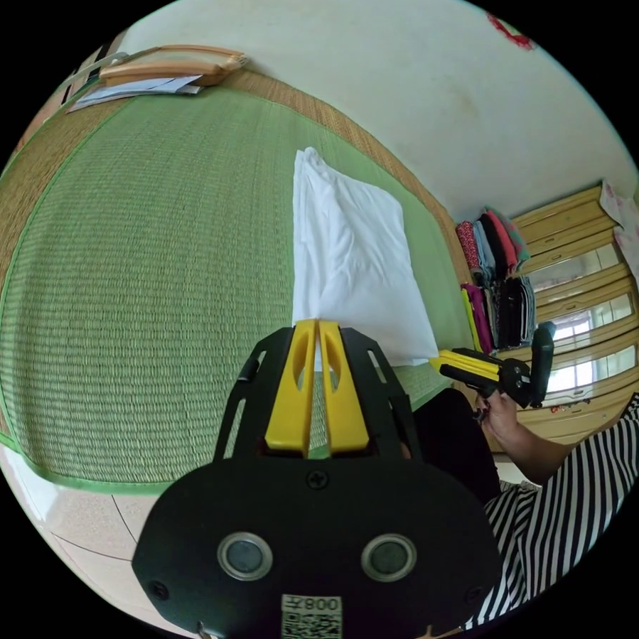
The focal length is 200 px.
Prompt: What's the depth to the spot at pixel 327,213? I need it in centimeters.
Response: Somewhere near 30.9 centimeters.

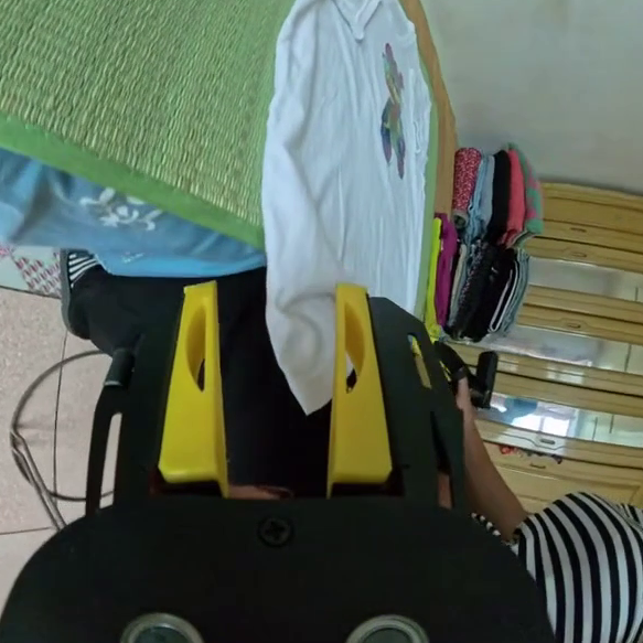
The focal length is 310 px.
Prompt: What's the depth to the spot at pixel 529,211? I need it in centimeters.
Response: Somewhere near 125.0 centimeters.

